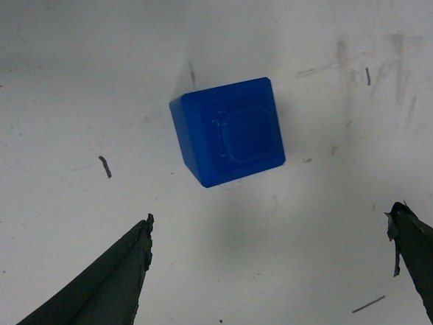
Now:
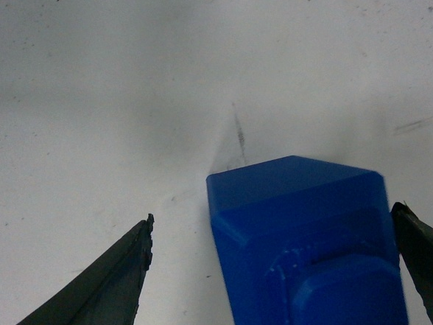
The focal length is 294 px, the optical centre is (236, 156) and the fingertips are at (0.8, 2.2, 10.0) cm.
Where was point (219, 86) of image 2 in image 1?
[176, 39]
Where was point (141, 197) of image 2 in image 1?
[122, 116]
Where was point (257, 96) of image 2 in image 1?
[203, 47]
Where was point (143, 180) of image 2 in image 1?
[123, 104]
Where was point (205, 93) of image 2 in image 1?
[167, 43]
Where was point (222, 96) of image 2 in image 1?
[179, 46]
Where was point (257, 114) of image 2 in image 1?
[203, 59]
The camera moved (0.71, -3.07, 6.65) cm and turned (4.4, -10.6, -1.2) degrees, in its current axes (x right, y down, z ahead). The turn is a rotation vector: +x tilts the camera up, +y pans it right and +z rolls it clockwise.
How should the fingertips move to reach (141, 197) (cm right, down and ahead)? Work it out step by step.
Match in image 1: (122, 116)
Lens distortion: small
Corrected for the turn = (122, 116) rotated by (-4.4, 10.6, 1.2) degrees = (182, 139)
Shift in y = 139 - 197 = -58 px
Pixels from centre = 139 - 156 = -17 px
Depth = (focal length * move down - pixels from centre * move ahead) / shift = (294 * (-3.07) - (-17) * 6.65) / (-58) = (-902.58 - (-113.05)) / (-58) = -789.53 / (-58) = 13.6 cm
Right of the camera = (x - centre x) * depth / focal length = (141 - 236) * 13.6 / 294 = -4.4 cm
Down from the camera = (y - centre y) * depth / focal length = (197 - 156) * 13.6 / 294 = 1.9 cm
From the fingertips = (right, down, depth) - fingertips = (-4.4, 1.9, 13.6) - (0.8, 2.2, 10.0) = (-5.2, -0.3, 3.6) cm
Between the fingers? no
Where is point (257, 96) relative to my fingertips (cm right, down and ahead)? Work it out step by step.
Match in image 1: (203, 47)
Lens distortion: small
Corrected for the turn = (203, 47) rotated by (-4.4, 10.6, 1.2) degrees = (260, 72)
Shift in y = 72 - 96 = -24 px
Pixels from centre = 72 - 156 = -84 px
Depth = (focal length * move down - pixels from centre * move ahead) / shift = (294 * (-3.07) - (-84) * 6.65) / (-24) = (-902.58 - (-558.6)) / (-24) = -343.98 / (-24) = 14.3 cm
Right of the camera = (x - centre x) * depth / focal length = (257 - 236) * 14.3 / 294 = 1.0 cm
Down from the camera = (y - centre y) * depth / focal length = (96 - 156) * 14.3 / 294 = -2.9 cm
From the fingertips = (right, down, depth) - fingertips = (1.0, -2.9, 14.3) - (0.8, 2.2, 10.0) = (0.2, -5.1, 4.3) cm
Between the fingers? no
